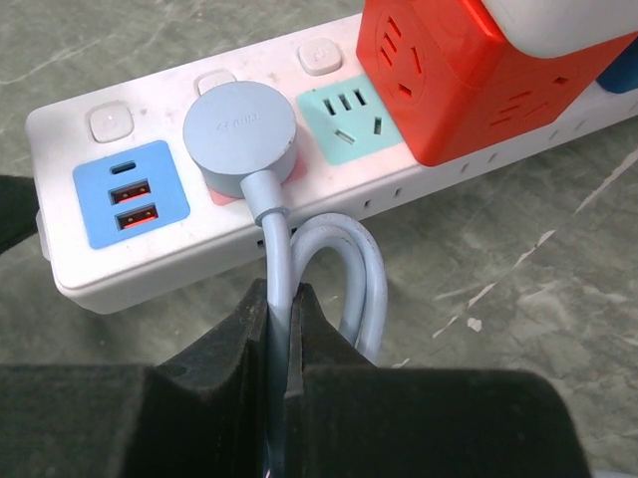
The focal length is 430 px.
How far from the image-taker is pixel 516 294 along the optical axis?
0.22m

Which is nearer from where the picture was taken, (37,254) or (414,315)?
(414,315)

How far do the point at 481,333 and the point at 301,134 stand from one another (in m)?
0.14

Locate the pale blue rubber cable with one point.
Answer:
[273,234]

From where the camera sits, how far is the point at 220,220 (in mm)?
141

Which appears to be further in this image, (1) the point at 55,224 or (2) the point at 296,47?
(2) the point at 296,47

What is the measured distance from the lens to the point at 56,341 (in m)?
0.27

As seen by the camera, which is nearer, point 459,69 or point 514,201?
point 459,69

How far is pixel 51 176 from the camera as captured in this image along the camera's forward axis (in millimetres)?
145

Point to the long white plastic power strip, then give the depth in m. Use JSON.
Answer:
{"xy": [151, 270], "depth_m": 0.138}

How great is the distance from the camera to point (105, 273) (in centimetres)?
13.4

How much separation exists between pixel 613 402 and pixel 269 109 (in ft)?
0.66

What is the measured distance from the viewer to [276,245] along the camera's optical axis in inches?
4.86

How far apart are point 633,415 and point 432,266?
0.11 metres

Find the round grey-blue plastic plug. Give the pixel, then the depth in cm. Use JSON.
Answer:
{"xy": [241, 130], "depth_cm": 13.3}

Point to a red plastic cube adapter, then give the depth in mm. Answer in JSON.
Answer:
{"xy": [441, 70], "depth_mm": 122}

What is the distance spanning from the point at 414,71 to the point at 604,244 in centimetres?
14.8

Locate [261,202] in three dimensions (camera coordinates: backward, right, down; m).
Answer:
(-0.126, -0.017, -0.011)

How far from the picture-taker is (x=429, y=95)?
0.13 m

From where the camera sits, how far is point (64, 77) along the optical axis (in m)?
0.31

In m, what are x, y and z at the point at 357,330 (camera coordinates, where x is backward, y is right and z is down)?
(-0.137, 0.012, 0.029)
